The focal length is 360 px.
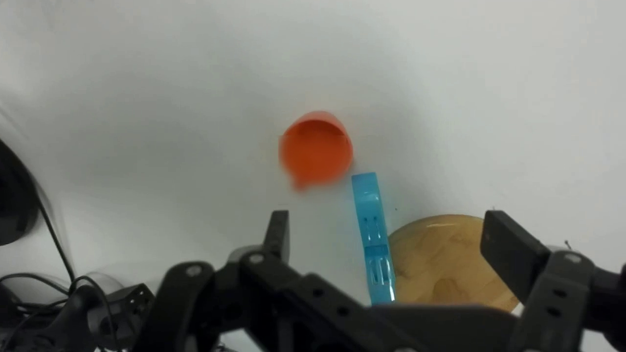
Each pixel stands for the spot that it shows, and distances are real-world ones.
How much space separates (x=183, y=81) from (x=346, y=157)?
151 millimetres

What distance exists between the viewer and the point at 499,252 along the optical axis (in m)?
0.144

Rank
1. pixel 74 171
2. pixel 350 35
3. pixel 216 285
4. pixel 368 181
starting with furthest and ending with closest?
pixel 74 171, pixel 368 181, pixel 350 35, pixel 216 285

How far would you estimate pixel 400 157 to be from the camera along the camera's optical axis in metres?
0.322

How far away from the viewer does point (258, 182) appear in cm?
34.4

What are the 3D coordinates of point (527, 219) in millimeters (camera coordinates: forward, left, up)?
(345, -205, -41)

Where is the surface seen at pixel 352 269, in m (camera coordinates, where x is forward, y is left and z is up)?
(0.391, -0.041, -0.101)

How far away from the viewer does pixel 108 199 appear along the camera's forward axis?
0.370 meters

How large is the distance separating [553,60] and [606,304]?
227mm

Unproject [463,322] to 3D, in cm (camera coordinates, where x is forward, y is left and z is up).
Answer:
(9.0, -3.8, -3.7)

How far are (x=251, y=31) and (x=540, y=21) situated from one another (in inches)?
8.46

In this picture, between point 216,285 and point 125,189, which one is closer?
point 216,285

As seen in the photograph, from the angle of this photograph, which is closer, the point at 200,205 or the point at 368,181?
the point at 368,181

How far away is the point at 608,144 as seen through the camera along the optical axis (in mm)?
305

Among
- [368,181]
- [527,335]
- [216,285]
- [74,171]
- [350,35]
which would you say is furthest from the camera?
[74,171]

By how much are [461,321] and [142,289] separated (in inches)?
16.33

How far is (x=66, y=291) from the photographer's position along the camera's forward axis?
44.8 cm

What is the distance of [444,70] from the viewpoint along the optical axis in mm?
283

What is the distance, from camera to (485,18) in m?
0.264

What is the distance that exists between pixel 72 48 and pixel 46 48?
0.074 feet

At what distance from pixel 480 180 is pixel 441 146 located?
52 mm

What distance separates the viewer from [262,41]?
0.282m

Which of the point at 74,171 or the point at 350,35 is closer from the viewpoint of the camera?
the point at 350,35
